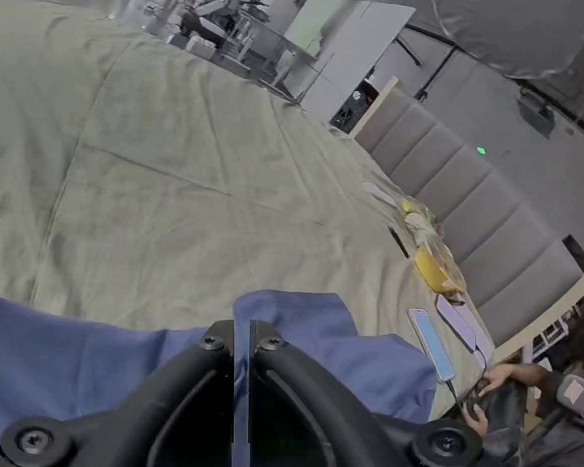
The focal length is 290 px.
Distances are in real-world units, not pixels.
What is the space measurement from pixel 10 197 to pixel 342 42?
385.1cm

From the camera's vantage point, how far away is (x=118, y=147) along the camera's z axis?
11.58 inches

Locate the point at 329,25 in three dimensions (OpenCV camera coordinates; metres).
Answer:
(0.669, -2.970, 3.466)

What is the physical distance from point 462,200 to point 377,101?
26.12 inches

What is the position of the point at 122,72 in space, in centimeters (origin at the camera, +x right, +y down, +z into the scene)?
(-31.7, -30.5, 42.3)

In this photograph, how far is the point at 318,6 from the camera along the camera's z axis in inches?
131.88

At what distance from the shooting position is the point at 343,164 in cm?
89.2

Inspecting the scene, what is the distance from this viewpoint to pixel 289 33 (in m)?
3.730

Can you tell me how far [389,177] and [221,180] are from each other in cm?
95.8

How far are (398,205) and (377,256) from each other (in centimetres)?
44.1

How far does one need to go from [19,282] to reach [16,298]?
1.4cm

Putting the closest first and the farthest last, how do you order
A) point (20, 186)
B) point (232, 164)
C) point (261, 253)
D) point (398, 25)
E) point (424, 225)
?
point (20, 186), point (261, 253), point (232, 164), point (424, 225), point (398, 25)

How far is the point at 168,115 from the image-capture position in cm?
42.4

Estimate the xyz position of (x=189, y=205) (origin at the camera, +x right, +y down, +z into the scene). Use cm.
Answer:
(-11.8, -3.1, 31.7)

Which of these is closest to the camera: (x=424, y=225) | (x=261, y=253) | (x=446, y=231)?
(x=261, y=253)

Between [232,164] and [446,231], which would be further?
[446,231]

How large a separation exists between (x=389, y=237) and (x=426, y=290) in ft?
0.529

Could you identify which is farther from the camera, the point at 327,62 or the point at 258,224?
the point at 327,62

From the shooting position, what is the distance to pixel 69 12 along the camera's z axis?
1.551 feet

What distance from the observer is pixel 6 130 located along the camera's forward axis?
0.184 metres

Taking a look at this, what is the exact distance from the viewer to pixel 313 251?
1.404ft

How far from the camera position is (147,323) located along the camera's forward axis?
0.196 m

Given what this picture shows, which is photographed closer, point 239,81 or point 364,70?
point 239,81
